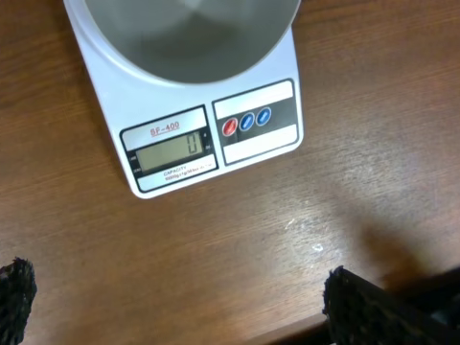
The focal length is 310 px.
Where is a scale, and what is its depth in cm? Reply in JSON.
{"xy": [108, 105], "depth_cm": 22.4}
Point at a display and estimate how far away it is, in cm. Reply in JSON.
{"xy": [172, 152], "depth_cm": 24.6}
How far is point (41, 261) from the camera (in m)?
0.271
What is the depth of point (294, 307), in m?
0.337
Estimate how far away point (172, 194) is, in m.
0.276
